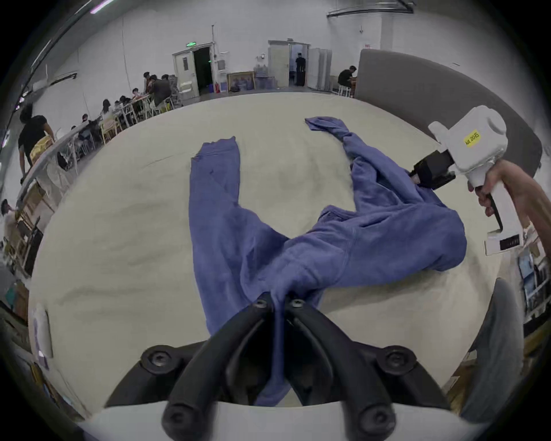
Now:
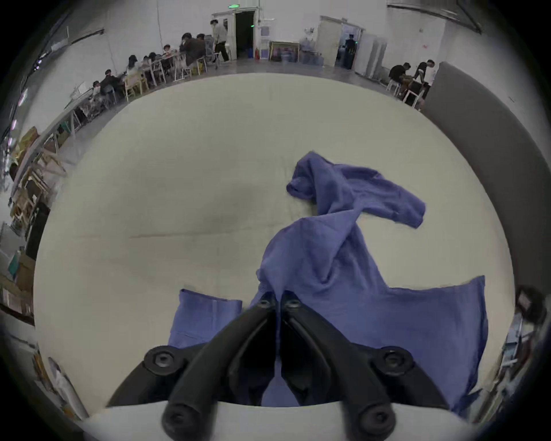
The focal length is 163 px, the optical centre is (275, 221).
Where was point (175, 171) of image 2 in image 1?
[166, 144]
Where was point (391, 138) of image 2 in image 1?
[312, 109]
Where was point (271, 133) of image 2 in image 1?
[224, 119]
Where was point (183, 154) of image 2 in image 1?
[170, 137]
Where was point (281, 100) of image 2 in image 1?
[232, 107]
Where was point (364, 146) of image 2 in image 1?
[286, 113]
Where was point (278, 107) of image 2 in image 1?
[229, 110]
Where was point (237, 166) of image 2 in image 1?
[203, 133]
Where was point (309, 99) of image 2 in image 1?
[252, 103]
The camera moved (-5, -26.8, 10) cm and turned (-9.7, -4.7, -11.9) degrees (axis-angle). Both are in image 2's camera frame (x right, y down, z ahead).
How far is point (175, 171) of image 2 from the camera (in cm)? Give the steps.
Match in image 1: (166, 144)
Lens distortion: too large to triangulate
Depth ≈ 26.8 cm
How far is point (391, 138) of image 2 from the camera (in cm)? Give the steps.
Match in image 1: (312, 109)
Lens distortion: too large to triangulate
Depth ≈ 38.0 cm
